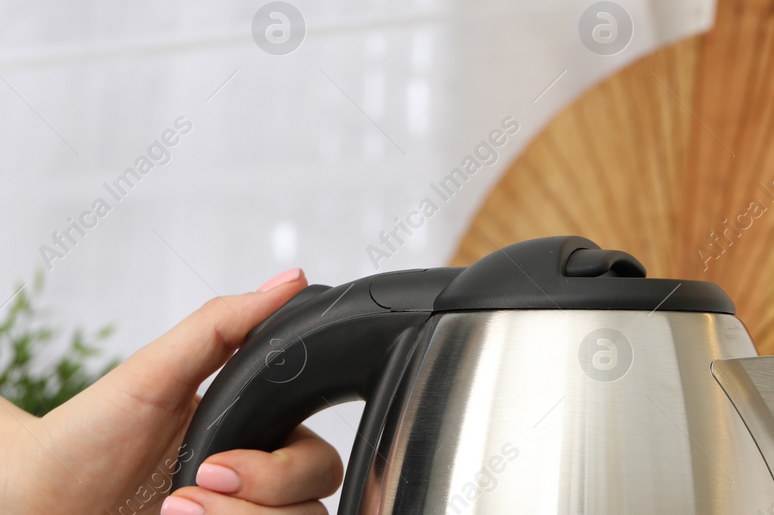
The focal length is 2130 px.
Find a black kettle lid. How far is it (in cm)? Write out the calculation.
Location: (572, 281)
Opposite edges: (454, 275), (727, 296)
Apparent size = sqrt((727 - 454)**2 + (296 - 275)**2) = 274 px
Physical size ~ 7.9 cm
Depth = focal length * physical size / apparent size = 2130 * 7.9 / 274 = 61.4 cm
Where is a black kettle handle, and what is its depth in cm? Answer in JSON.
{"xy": [261, 419], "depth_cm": 66.0}
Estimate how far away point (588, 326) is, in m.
0.605
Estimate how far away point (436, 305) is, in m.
0.633
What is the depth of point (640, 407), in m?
0.600
